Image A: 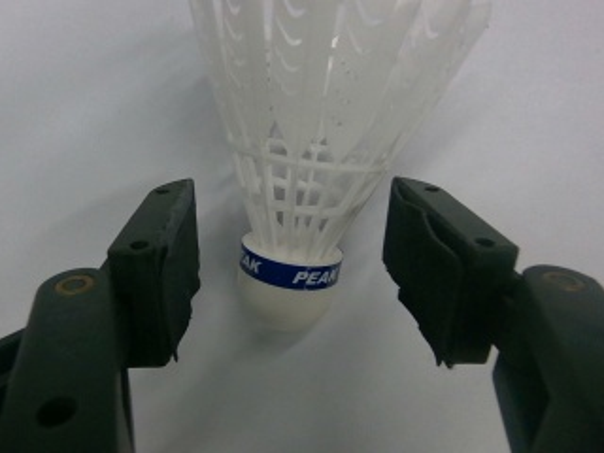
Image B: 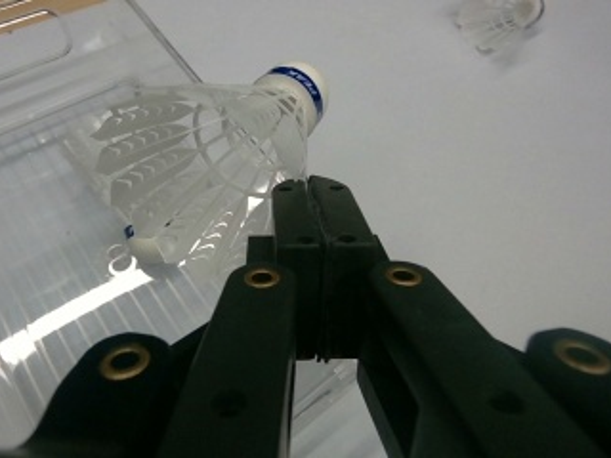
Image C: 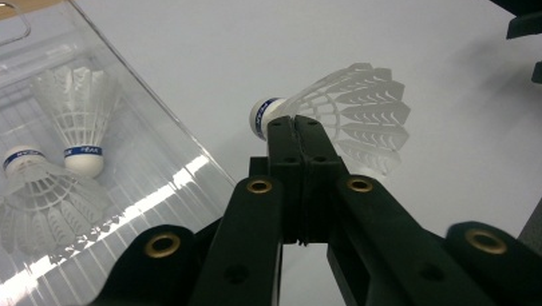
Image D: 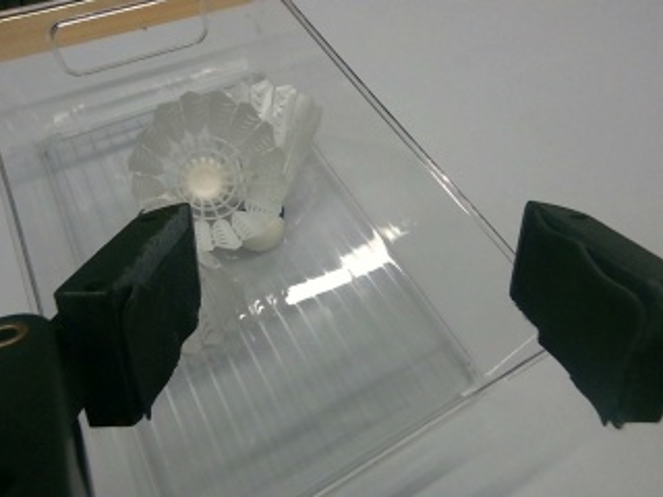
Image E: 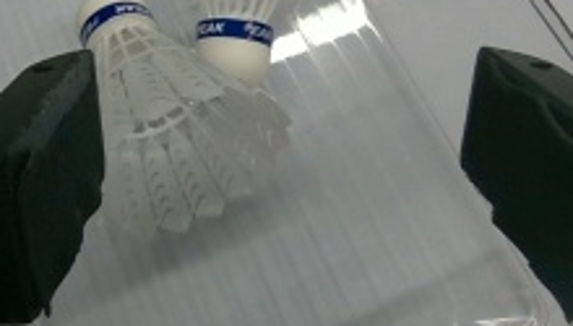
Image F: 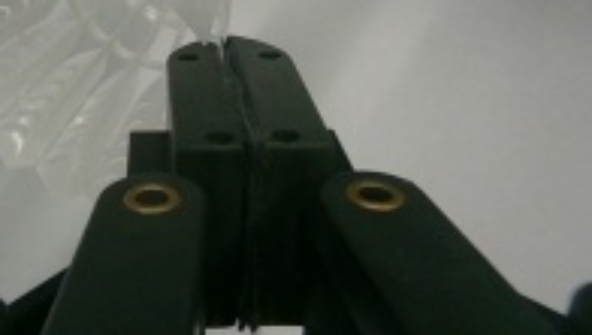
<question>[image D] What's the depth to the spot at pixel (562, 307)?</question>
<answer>It's about 9 centimetres away.</answer>
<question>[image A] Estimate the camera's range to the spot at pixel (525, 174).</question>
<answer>The camera is 13 centimetres from the spot at pixel (525, 174).</answer>
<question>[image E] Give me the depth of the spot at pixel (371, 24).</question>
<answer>Estimated at 22 centimetres.</answer>
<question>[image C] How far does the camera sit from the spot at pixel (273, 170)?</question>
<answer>The depth is 9 centimetres.</answer>
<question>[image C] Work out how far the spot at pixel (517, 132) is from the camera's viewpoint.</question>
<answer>The spot at pixel (517, 132) sits about 34 centimetres away.</answer>
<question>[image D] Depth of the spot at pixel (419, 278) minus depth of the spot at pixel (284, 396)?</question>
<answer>4 centimetres, approximately.</answer>
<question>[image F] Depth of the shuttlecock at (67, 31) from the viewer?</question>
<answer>Approximately 15 centimetres.</answer>
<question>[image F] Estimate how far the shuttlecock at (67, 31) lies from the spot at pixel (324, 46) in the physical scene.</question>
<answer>Roughly 9 centimetres.</answer>
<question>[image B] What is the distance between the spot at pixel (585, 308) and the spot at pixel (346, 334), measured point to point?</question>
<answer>Roughly 26 centimetres.</answer>
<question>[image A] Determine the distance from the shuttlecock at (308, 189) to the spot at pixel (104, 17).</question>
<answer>Roughly 8 centimetres.</answer>
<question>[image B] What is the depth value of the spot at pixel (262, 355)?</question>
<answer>I'd estimate 6 centimetres.</answer>
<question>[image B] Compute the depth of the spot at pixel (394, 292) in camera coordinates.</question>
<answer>Around 8 centimetres.</answer>
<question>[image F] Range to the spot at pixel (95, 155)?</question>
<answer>It's about 16 centimetres away.</answer>
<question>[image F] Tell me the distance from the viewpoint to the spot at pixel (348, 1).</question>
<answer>The spot at pixel (348, 1) sits about 23 centimetres away.</answer>
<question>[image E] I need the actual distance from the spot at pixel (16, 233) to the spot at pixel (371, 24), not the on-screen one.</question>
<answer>Somewhere around 18 centimetres.</answer>
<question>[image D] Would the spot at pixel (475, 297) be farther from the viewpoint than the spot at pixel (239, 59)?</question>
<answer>No</answer>
